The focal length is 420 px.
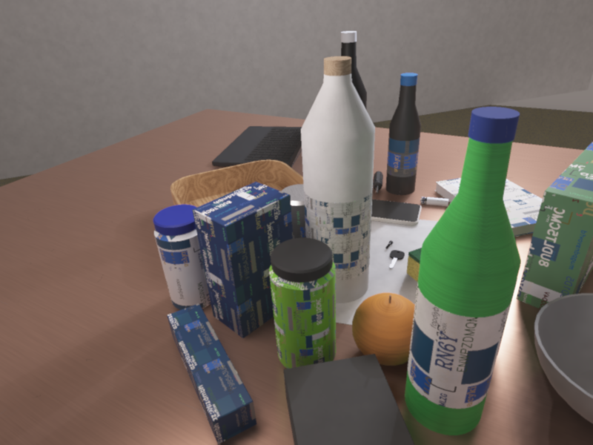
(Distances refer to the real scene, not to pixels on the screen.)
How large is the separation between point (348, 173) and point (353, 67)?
423 mm

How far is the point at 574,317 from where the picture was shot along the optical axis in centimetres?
47.0

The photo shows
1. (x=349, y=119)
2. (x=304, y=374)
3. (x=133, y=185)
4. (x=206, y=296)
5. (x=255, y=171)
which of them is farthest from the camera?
(x=133, y=185)

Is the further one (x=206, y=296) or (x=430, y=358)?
(x=206, y=296)

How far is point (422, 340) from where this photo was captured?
0.37 meters

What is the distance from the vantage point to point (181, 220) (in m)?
0.52

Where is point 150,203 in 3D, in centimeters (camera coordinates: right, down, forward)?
(-30.7, -4.0, 88.0)

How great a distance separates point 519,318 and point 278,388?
319 mm

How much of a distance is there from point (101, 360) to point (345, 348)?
0.977ft

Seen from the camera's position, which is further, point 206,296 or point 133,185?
point 133,185

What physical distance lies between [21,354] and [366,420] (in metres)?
0.44

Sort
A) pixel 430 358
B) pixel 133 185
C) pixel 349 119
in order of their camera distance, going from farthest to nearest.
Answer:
pixel 133 185
pixel 349 119
pixel 430 358

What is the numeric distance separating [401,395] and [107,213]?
0.67 metres

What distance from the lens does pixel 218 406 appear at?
0.40 m

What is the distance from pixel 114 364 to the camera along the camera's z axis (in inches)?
19.71

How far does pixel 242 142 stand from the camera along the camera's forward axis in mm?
1159

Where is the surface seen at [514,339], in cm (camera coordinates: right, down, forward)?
(26.3, 14.1, 50.2)

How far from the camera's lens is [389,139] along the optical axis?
821mm

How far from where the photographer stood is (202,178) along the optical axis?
863 millimetres

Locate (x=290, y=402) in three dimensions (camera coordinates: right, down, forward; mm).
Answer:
(-5, 169, 391)

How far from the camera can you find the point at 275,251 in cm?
43.4

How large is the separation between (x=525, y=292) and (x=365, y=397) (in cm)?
29.4
